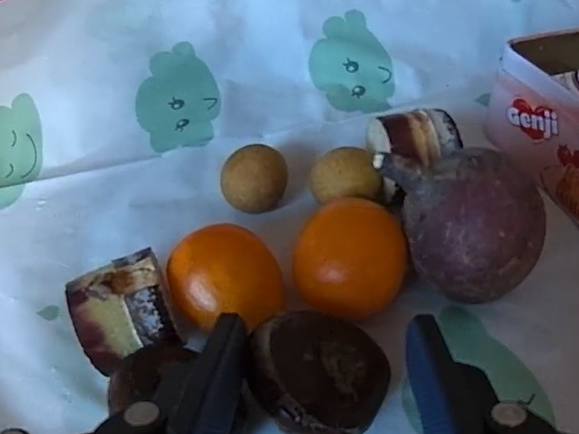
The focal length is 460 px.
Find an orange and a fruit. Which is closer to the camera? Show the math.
Orange: pixel (348, 252), depth: about 13.4 cm
Fruit: pixel (253, 171), depth: about 16.9 cm
Comparison: 13.4 < 16.9
Answer: orange
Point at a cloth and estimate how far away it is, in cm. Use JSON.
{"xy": [66, 134], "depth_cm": 20.4}
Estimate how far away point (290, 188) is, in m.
0.187
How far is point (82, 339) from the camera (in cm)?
11.3
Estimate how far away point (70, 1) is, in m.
0.215
